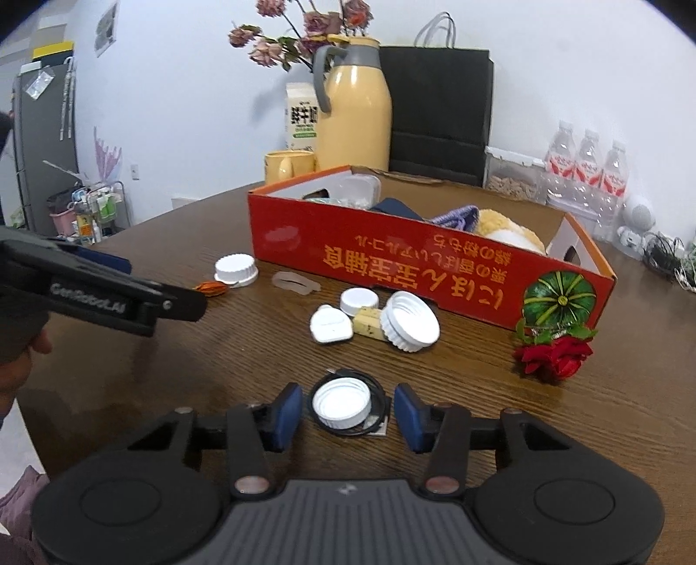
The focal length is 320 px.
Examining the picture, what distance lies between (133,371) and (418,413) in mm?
191

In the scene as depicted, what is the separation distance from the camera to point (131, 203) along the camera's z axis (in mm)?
1419

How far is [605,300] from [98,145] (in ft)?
7.851

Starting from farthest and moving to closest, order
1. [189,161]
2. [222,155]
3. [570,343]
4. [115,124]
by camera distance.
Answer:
[115,124] → [189,161] → [222,155] → [570,343]

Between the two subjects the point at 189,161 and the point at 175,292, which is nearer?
the point at 175,292

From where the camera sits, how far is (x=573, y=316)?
8.03 inches

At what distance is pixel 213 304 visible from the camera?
25.5 cm

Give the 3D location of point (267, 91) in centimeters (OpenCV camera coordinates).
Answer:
(-24.3, -66.4, 77.8)

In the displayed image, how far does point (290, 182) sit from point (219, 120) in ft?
2.825

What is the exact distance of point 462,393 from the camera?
185 mm

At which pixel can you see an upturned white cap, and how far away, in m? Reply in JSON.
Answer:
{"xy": [342, 403], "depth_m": 0.161}

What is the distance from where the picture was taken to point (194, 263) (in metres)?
0.318

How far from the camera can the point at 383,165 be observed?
0.554 meters

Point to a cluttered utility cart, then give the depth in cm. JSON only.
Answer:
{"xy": [93, 208], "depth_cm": 123.6}

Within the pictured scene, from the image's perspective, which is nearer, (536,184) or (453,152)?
(536,184)

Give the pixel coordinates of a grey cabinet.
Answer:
(44,144)

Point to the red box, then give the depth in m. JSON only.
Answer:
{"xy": [391, 265], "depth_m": 0.256}

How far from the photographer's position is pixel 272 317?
242 millimetres

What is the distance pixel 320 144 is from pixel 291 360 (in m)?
0.472

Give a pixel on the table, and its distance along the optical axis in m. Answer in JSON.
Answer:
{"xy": [609, 413], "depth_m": 0.163}

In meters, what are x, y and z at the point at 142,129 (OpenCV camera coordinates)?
(-0.975, -0.872, 1.114)

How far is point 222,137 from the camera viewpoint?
93.6 cm
